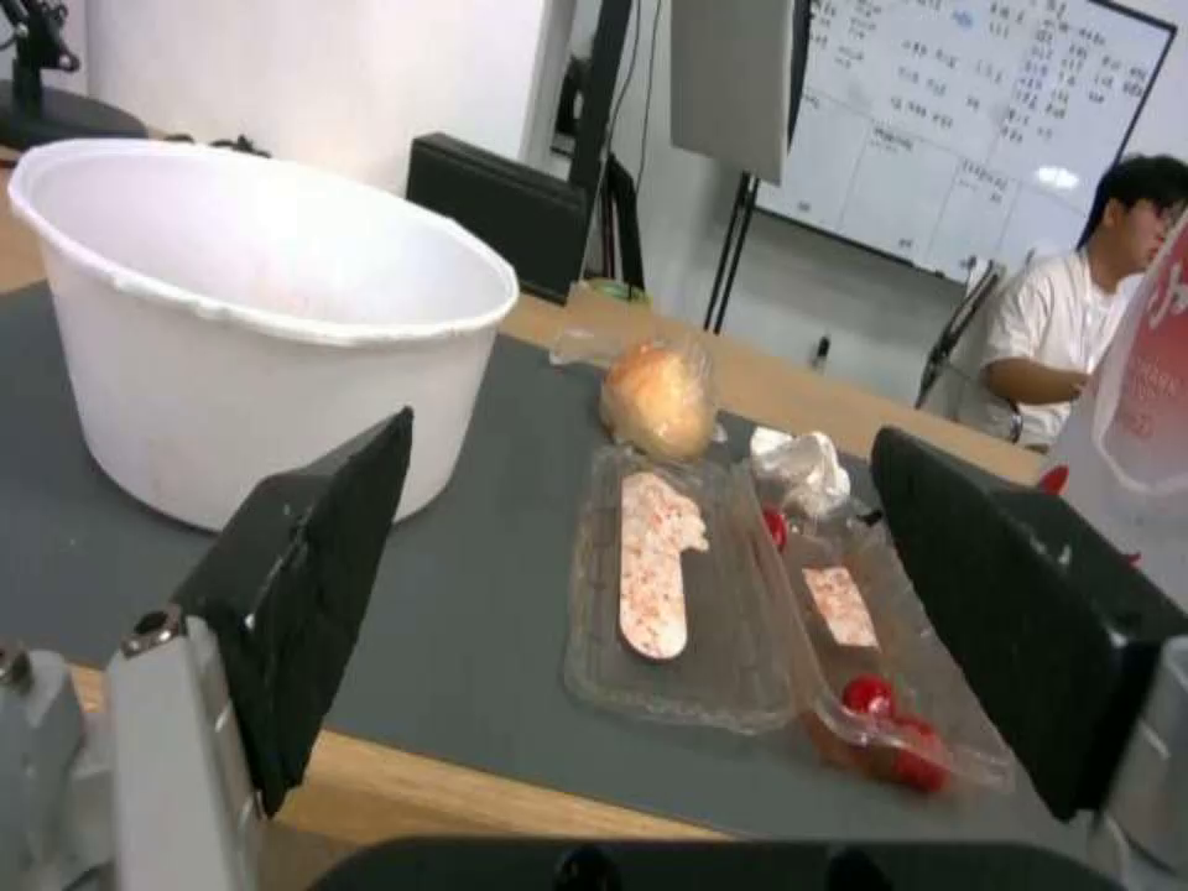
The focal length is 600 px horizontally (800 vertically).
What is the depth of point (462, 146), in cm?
72.4
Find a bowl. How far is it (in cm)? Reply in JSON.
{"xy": [248, 323], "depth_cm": 22.0}
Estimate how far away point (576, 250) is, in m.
0.69
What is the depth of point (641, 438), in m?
0.46
